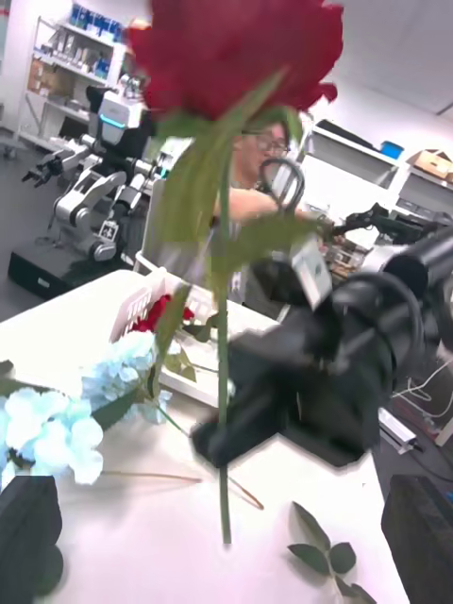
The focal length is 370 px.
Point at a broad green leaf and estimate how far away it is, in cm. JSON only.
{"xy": [311, 557], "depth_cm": 45.8}
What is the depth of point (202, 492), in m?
0.490
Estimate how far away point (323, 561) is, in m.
0.461
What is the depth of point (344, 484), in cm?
61.7
